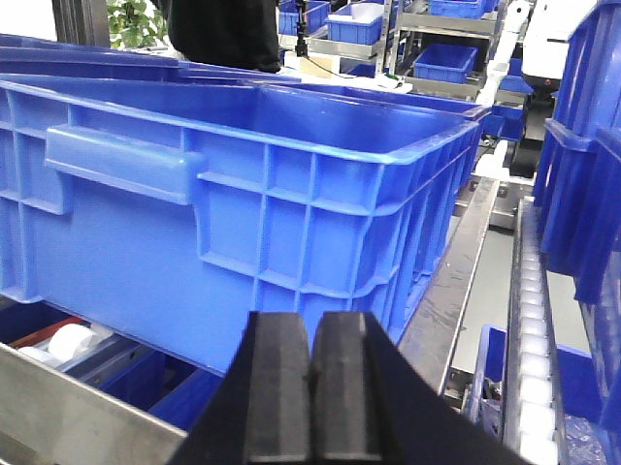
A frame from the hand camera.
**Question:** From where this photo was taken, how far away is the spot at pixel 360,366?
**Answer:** approx. 3.6 inches

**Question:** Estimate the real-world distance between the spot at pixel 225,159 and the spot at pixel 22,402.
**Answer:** approx. 7.7 inches

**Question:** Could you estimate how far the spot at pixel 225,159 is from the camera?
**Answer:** approx. 10.0 inches

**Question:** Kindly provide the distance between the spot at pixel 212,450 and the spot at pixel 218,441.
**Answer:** approx. 0.1 inches

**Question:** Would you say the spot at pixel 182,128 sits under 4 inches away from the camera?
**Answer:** no

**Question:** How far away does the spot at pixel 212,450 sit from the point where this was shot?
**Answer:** approx. 2.7 inches

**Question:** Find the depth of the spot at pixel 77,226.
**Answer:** approx. 12.7 inches

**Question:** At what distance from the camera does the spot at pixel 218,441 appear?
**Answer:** approx. 2.8 inches

